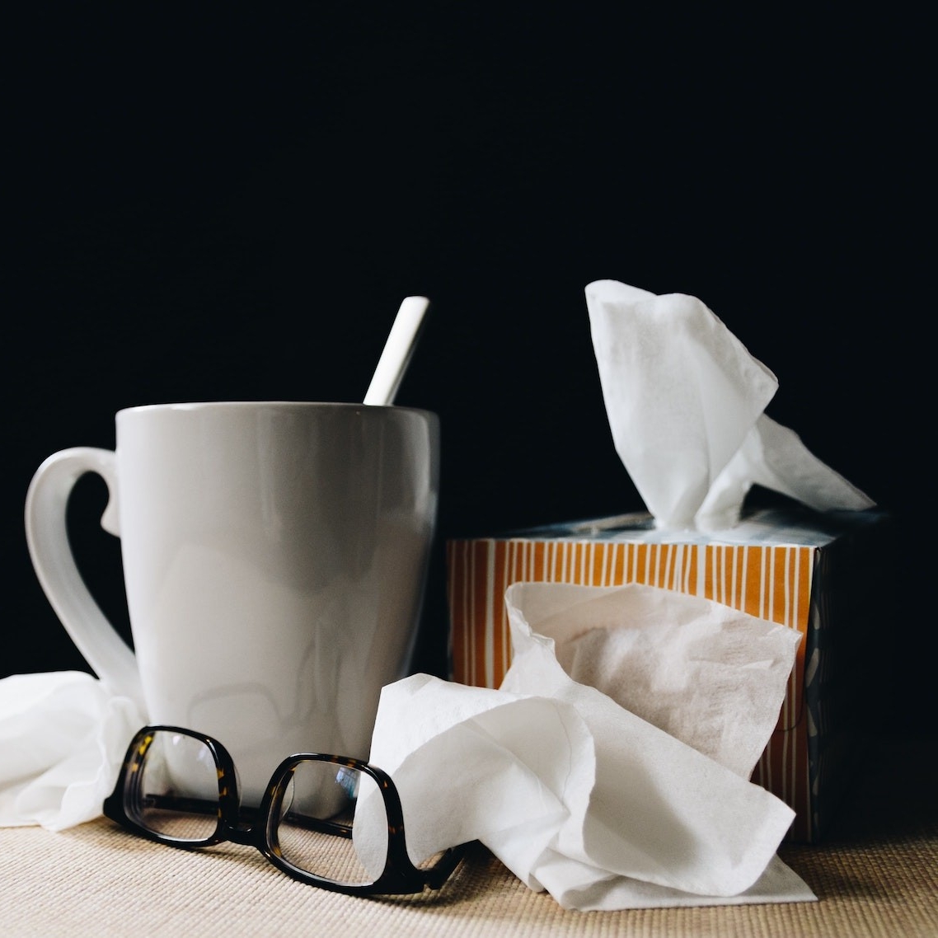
### how much behind the eyeglasses located at (286, 822) is the spot at (505, 498)
Reply in plain English.
The gap is 160 mm.

### how much behind the tissue box located at (732, 573) is the spot at (888, 340)
Reply in plain English.
The gap is 128 mm.

### How far is the white ceramic mug located at (253, 568) from where the picture was taken? Reply in plain English.
I'd estimate 471 mm.

### I'd like the distance from the camera to the spot at (232, 506). Reply in plain English.
Close to 470 mm.

### Say how far the eyeglasses located at (286, 822) is from the spot at (888, 340). Reply in plain English.
Just about 307 mm.

### Is the white spoon located at (396, 352) less than 800 mm from the camera?
Yes

### Tell me the distance from the camera to the spot at (339, 644). Reply in plain English.
That's 481 mm.

